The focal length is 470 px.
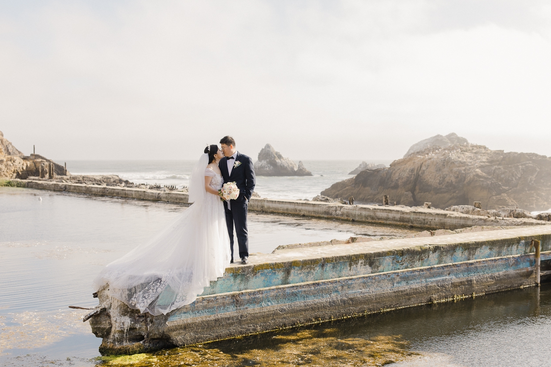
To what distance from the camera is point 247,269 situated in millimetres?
5191

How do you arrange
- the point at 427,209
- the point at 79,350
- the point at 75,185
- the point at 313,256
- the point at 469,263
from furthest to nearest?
the point at 75,185 → the point at 427,209 → the point at 469,263 → the point at 313,256 → the point at 79,350

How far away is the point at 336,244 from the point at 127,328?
3211mm

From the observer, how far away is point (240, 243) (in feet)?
17.5

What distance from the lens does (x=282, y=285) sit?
544cm

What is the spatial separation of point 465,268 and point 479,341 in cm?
181

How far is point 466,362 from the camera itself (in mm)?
4558

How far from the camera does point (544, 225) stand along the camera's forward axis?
10.1 m

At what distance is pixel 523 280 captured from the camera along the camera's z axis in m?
7.48

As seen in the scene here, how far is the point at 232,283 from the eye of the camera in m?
5.11

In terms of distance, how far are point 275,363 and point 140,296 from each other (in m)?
1.46

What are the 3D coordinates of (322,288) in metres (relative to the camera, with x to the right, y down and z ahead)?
(0.58, 1.29, 5.66)

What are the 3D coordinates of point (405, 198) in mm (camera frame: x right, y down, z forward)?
(11218, 1339, 40171)

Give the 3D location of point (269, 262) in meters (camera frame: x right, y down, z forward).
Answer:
(-0.07, 0.91, 5.38)

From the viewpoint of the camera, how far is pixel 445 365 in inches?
176

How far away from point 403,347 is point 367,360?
0.61 meters

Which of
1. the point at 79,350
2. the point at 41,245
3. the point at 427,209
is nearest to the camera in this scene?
the point at 79,350

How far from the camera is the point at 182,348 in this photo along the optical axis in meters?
4.80

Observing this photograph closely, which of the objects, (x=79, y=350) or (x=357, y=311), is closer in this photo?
(x=79, y=350)

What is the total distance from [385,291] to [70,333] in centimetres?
386

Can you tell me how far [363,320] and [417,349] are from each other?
97cm

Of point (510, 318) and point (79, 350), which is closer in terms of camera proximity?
point (79, 350)

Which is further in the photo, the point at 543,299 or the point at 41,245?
the point at 41,245
